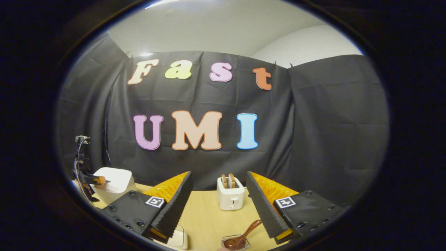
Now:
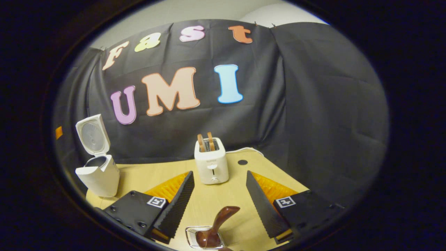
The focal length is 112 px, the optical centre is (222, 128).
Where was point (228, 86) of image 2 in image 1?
[246, 135]
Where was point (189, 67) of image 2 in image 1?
[216, 111]
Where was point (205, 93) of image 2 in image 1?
[227, 138]
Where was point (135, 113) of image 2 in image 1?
[159, 142]
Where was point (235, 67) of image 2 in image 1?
[255, 116]
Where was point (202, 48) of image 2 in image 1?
[229, 92]
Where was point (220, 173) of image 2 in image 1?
[237, 203]
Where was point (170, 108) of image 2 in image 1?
[194, 146]
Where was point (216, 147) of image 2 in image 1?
[236, 185]
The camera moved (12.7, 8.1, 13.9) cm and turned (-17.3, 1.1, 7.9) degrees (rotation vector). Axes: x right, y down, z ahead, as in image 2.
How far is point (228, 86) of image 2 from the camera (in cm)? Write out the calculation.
Match in image 1: (246, 135)
Lens distortion: too large to triangulate
Estimated depth ~ 70.5 cm
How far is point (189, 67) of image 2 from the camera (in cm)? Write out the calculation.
Match in image 1: (216, 111)
Lens distortion: too large to triangulate
Estimated depth ~ 61.9 cm
